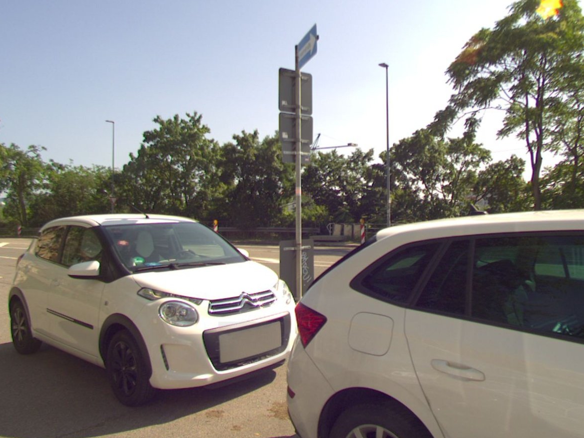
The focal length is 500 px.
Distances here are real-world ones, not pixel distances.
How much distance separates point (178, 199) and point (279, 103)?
40784 millimetres

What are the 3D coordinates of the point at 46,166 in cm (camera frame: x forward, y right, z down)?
(5961, -2873, -606)

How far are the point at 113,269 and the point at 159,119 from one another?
41.0m

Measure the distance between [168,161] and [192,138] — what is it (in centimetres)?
329

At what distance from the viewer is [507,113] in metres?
31.2

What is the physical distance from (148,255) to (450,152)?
30.4 m

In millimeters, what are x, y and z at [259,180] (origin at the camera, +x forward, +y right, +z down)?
(40158, -2563, -3032)

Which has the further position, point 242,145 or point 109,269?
point 242,145

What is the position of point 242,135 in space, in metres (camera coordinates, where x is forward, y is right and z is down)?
(35.24, -3.50, -5.73)

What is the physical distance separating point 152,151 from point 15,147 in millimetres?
25012

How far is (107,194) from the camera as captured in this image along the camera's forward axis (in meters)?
53.2

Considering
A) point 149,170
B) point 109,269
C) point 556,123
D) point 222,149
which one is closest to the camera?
point 109,269

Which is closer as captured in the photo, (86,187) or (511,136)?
(511,136)

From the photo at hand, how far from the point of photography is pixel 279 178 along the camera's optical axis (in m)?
36.7

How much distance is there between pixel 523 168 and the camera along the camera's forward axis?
33640mm

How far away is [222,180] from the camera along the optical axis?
37.3 m

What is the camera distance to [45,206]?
176 ft

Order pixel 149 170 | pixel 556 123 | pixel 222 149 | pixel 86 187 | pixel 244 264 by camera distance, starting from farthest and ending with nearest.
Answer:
pixel 86 187 > pixel 149 170 > pixel 222 149 > pixel 556 123 > pixel 244 264

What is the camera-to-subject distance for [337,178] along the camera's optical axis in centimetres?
3491

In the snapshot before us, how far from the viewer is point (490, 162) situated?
32885 millimetres

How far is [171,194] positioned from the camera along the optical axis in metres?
44.0

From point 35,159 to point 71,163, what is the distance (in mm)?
11551

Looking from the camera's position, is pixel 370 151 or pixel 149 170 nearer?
pixel 370 151
